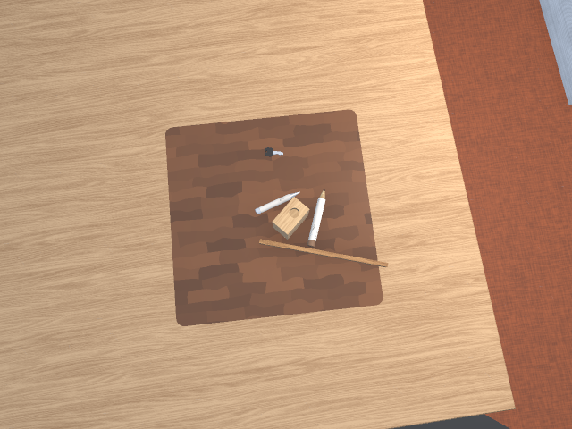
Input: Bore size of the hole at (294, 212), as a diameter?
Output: About 2 centimetres
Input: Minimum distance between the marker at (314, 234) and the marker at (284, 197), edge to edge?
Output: About 4 centimetres
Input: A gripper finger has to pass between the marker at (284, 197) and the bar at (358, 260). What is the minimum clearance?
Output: About 5 centimetres
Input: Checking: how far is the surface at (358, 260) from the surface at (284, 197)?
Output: About 19 centimetres
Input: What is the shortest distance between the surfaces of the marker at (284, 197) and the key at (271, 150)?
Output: About 8 centimetres
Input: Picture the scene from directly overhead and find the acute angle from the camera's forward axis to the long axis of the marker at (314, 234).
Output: About 14 degrees
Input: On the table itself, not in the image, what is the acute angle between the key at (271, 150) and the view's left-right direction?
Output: About 7 degrees
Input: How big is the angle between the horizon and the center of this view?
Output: About 79 degrees
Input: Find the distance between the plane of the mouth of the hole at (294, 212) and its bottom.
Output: About 1 centimetre
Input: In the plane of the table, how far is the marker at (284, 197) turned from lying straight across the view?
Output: About 25 degrees
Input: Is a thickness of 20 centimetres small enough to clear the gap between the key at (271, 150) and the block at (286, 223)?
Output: No
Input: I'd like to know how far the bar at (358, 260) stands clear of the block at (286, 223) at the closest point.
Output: About 1 centimetre
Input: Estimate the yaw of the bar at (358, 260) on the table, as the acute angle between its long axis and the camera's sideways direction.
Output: About 11 degrees
